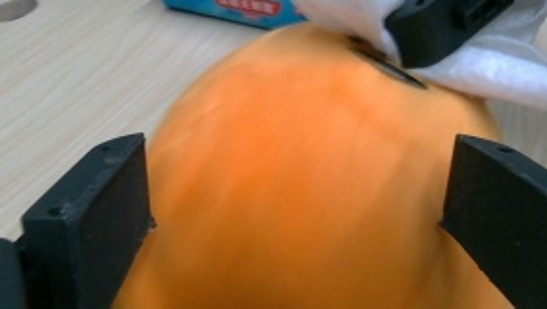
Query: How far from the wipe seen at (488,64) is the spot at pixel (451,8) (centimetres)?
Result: 2.2 centimetres.
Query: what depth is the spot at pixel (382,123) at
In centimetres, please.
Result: 11.4 centimetres.
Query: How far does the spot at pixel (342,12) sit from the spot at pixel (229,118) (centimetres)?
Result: 4.6 centimetres.
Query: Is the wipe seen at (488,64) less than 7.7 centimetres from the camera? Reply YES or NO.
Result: NO.
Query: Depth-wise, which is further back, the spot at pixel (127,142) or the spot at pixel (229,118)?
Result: The spot at pixel (229,118).
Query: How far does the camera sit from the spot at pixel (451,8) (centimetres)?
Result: 12.0 centimetres.
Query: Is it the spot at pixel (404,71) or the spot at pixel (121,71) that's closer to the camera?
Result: The spot at pixel (404,71).
